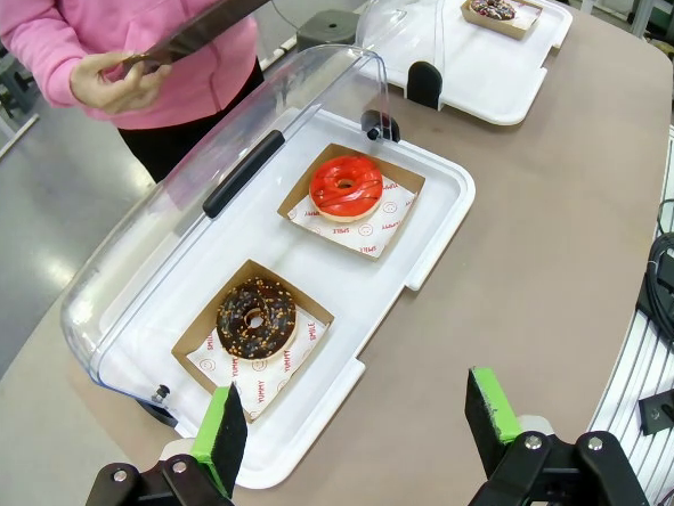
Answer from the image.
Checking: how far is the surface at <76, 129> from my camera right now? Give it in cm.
218.1 cm
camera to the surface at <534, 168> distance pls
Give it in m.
0.532 m
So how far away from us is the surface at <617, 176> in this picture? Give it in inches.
20.2 in
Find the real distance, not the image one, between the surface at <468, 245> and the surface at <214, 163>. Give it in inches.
12.3 in
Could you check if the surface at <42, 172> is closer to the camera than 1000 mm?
no
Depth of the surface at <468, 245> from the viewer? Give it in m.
0.489 m
